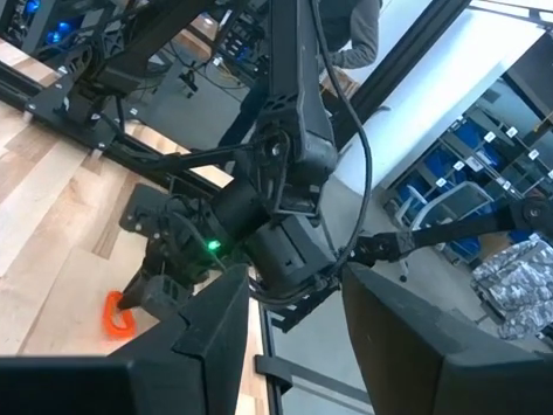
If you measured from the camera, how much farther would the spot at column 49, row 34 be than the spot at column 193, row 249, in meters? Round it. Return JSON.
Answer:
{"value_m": 1.6}
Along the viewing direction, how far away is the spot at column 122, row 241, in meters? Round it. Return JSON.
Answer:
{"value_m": 0.5}
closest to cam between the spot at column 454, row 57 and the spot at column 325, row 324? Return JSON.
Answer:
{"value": "spot at column 325, row 324"}
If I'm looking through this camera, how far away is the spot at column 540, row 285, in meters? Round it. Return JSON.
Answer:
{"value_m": 3.0}
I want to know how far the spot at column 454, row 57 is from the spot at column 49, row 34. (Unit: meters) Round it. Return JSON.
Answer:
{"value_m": 3.5}
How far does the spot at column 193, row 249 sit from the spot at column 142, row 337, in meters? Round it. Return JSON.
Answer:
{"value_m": 0.3}
